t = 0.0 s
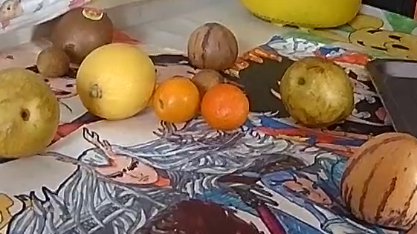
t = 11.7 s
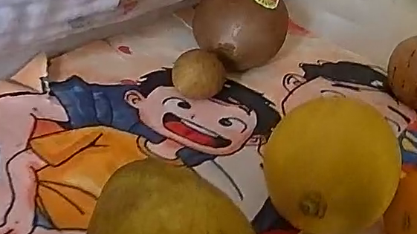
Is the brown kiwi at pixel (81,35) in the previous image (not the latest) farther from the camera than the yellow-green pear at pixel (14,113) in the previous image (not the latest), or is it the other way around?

Measured from the camera, the farther of the brown kiwi at pixel (81,35) in the previous image (not the latest) and the yellow-green pear at pixel (14,113) in the previous image (not the latest) is the brown kiwi.

